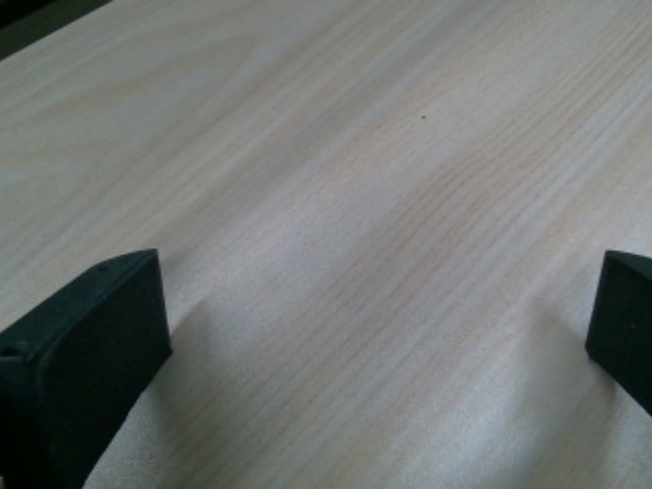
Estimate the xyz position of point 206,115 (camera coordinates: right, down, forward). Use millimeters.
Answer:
(-48, -52, 179)

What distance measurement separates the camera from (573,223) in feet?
0.470

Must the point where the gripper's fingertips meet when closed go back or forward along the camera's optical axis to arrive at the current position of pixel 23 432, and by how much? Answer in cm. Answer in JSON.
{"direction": "back", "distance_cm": 4.8}

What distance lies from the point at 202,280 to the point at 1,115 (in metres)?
0.126

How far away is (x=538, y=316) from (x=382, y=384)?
51mm

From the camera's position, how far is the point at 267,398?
0.126 m

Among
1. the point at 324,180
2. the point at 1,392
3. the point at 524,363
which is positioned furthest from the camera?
the point at 324,180

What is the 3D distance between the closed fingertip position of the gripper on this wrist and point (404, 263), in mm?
31

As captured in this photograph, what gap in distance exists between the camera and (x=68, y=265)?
15.3 cm

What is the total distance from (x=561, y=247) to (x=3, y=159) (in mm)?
210

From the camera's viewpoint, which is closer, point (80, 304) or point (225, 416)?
point (80, 304)

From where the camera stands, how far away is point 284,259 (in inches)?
5.75

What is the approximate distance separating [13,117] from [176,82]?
70 millimetres

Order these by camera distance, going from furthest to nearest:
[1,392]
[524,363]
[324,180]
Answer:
1. [324,180]
2. [524,363]
3. [1,392]

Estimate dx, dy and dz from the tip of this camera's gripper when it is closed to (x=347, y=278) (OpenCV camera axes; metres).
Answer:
(-0.005, 0.003, 0.028)

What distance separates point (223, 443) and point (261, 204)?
7.7cm

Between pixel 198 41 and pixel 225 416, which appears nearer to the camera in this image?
pixel 225 416

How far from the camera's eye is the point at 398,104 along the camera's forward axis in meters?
0.174

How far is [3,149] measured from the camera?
18.0 cm

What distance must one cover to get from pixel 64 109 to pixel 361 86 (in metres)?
0.126

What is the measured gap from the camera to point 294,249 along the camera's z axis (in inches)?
5.81

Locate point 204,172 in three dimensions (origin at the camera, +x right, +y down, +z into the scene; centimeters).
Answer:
(-4.5, -2.7, 16.5)

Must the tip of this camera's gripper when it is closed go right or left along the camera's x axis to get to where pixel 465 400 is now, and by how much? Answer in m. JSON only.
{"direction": "right", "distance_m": 0.026}

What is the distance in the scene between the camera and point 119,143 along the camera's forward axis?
176mm

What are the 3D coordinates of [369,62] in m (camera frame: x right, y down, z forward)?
(0.019, -0.077, 0.186)

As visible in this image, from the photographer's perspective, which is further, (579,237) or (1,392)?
(579,237)

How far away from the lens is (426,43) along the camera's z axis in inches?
7.43
